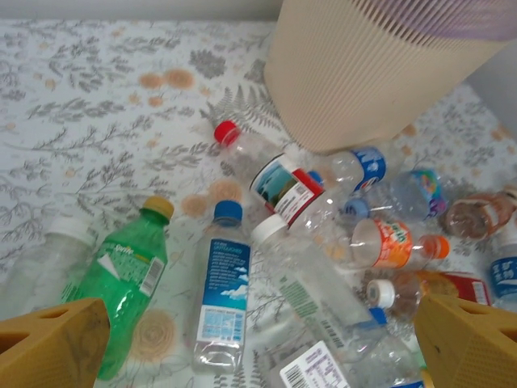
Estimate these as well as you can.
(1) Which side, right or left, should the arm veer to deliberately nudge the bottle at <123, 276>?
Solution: left
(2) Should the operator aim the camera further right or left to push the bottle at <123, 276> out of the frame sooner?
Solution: right
